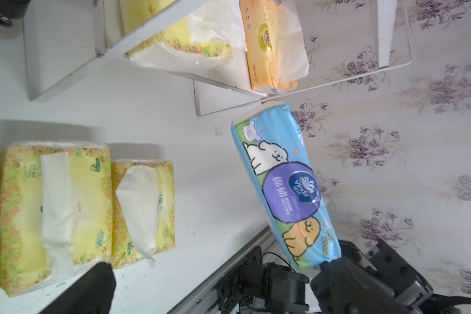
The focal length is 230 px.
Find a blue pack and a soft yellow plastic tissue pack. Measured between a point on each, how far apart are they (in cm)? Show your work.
Blue pack: at (267, 133), depth ≈ 20.0 cm
Soft yellow plastic tissue pack: at (25, 269), depth ≈ 19.9 cm
Gap across the image ≈ 24.1 cm
Depth gap = 20.0 - 19.9 = 0.1 cm
Straight-line distance = √(gap across the image² + depth gap²) = √(24.1² + 0.1²) = 24.1 cm
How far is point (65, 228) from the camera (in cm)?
22.5
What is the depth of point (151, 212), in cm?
29.6
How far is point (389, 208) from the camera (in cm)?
65.6
